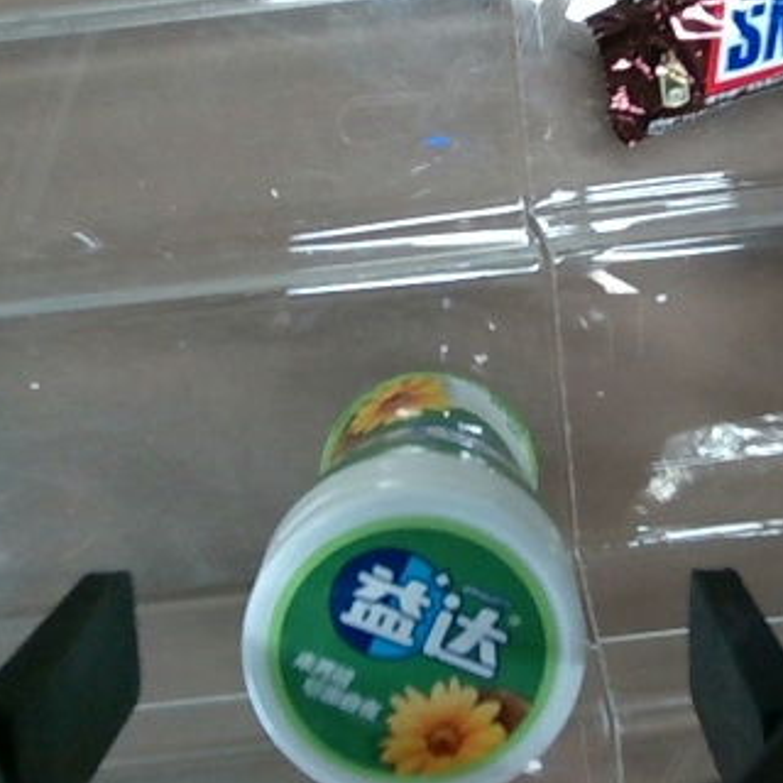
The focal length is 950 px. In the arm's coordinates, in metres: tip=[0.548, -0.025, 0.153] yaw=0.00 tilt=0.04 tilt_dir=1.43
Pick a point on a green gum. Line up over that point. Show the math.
Green gum: at (414, 637)
Going straight down, the gripper lands at: (421, 579)
Offset right in the image: about -0.001 m
Offset up in the image: about -0.005 m
Image right, in the arm's axes = (cos(yaw), sin(yaw)) = (cos(0.00), sin(0.00)) = (1.000, 0.000)
Image up, in the arm's axes = (-sin(yaw), cos(yaw)) = (0.000, 1.000)
Move = offset right * image right + offset up * image up = -0.001 * (1.000, 0.000) + (-0.005) * (0.000, 1.000) = (-0.001, -0.005) m
New position = tip + move = (0.548, -0.025) + (-0.001, -0.005) = (0.547, -0.030) m
Length of the move = sqrt((-0.001)^2 + (-0.005)^2) = 0.005 m
Lined up to begin with (within 0.02 m)? 0.005 < 0.02, so yes
